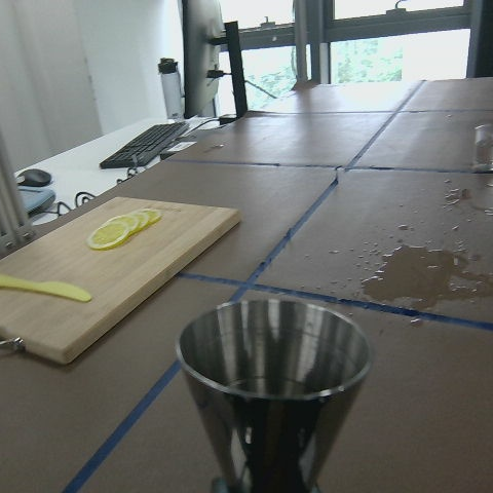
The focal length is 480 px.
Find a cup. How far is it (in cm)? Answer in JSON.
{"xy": [274, 403], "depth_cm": 16.6}
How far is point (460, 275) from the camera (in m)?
0.491
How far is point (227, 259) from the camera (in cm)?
58.7
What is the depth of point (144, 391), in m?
0.399
